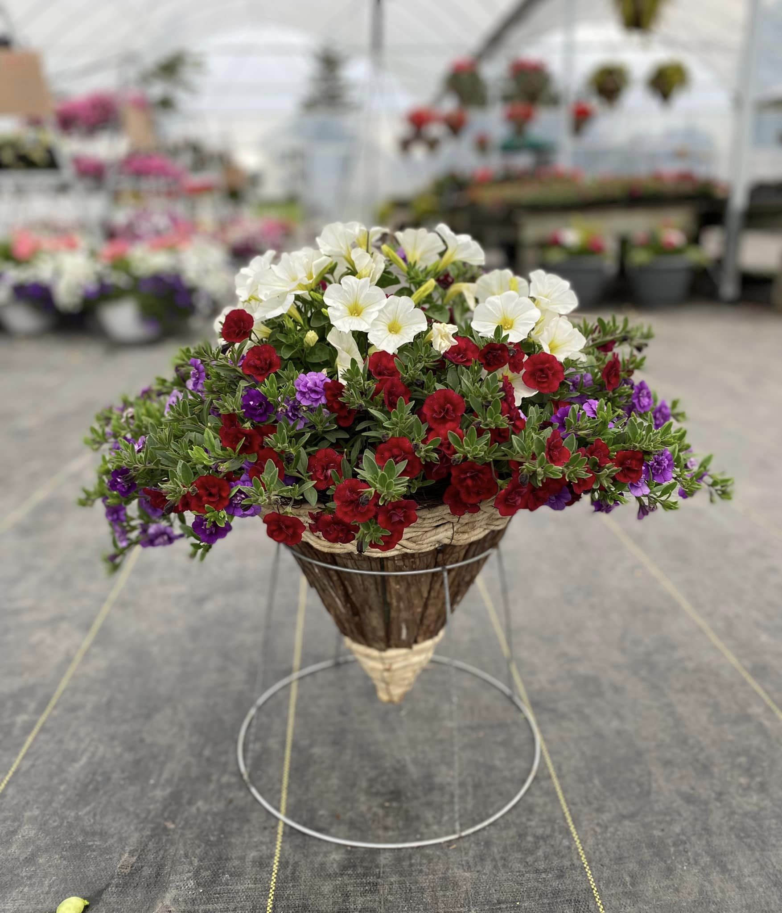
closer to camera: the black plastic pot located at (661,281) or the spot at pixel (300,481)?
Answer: Pretty sure it's the spot at pixel (300,481).
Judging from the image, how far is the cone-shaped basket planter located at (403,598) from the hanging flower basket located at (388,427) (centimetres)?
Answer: The distance is about 24.5 centimetres.
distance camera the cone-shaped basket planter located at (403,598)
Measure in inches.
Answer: I'd estimate 53.4 inches.
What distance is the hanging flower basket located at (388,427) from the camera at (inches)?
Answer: Around 47.4 inches.
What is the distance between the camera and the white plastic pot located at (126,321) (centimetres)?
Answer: I'd say 389.2 centimetres.
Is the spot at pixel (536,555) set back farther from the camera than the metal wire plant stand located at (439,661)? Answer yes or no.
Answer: yes
